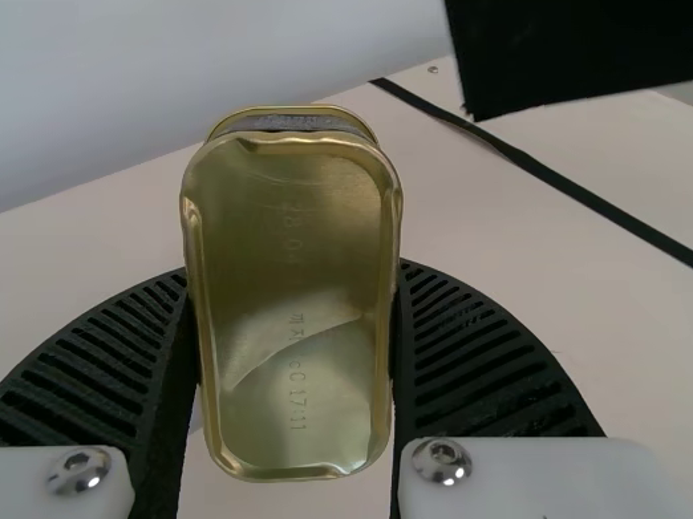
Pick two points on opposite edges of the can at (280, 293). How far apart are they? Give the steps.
Physical size ≈ 4.5 cm
Opposite edges: (190, 295), (394, 291)
Size in pixels = √((394 - 190)² + (295 - 291)²) = 204 px
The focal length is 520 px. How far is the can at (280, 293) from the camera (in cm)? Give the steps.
Depth = focal length × physical size / size in pixels = 520 × 4.5 / 204 = 11.5 cm
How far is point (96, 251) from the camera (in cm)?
38.6
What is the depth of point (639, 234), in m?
0.447
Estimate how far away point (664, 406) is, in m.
0.331
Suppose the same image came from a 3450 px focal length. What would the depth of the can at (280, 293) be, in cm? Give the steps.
Depth = focal length × physical size / size in pixels = 3450 × 4.5 / 204 = 76.1 cm
